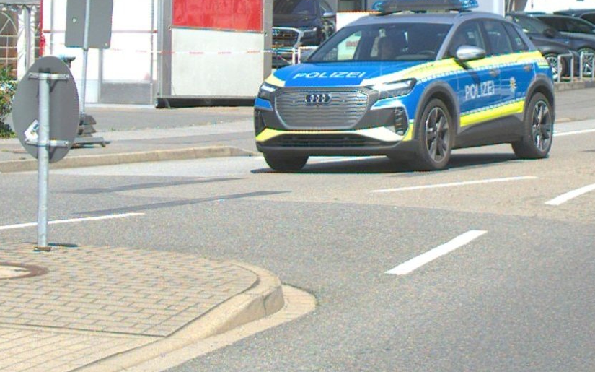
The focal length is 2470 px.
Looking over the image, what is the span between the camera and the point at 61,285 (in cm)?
1267

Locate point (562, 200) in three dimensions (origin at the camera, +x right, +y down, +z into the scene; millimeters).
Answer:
(2223, 117, 20871)

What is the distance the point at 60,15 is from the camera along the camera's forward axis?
42220mm

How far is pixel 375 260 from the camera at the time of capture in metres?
15.3

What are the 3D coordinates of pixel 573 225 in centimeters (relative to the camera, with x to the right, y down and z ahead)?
(208, 29, 1873)

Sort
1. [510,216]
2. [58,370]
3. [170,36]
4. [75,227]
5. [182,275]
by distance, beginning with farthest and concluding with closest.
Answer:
[170,36] > [510,216] > [75,227] > [182,275] > [58,370]

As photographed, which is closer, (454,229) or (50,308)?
(50,308)

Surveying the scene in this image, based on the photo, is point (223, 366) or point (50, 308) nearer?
point (223, 366)

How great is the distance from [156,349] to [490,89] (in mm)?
14469

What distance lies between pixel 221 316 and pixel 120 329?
20.9 inches

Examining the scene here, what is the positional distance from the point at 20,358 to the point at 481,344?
7.59 feet

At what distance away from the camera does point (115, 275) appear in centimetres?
1309

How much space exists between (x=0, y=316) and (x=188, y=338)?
3.24ft

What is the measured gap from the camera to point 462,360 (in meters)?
11.3

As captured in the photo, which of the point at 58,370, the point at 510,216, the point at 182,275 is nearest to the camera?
the point at 58,370

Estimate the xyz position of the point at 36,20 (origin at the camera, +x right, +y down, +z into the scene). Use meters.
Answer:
(-5.10, -3.20, 48.15)

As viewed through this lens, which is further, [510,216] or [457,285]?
[510,216]

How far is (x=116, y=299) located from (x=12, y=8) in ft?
107

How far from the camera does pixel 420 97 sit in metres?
24.5

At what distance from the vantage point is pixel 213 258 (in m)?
14.2

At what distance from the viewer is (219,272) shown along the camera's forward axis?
13.3 metres

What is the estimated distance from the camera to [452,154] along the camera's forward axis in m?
24.6

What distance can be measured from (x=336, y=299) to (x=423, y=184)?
9.37 m
